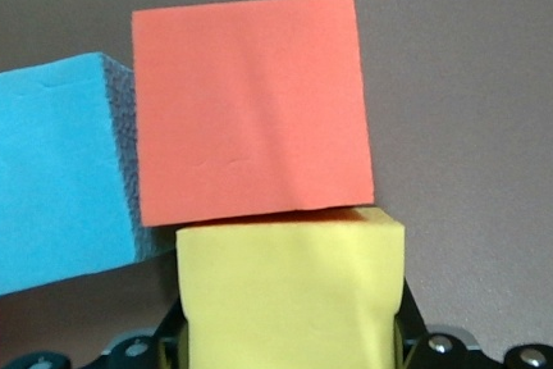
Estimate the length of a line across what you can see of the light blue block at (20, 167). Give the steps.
Real size ≈ 5.8 cm
Opposite edges: (1, 74), (44, 283)
Size in pixels = sqrt((44 - 1)^2 + (283 - 74)^2) = 213 px
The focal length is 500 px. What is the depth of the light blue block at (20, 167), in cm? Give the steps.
Distance = focal length * real size / size in pixels = 500 * 5.8 / 213 = 13.6 cm
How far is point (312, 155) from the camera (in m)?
0.13
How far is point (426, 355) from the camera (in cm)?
11.0
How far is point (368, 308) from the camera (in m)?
0.13
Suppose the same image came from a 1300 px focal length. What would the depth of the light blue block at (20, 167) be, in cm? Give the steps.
Distance = focal length * real size / size in pixels = 1300 * 5.8 / 213 = 35.4 cm
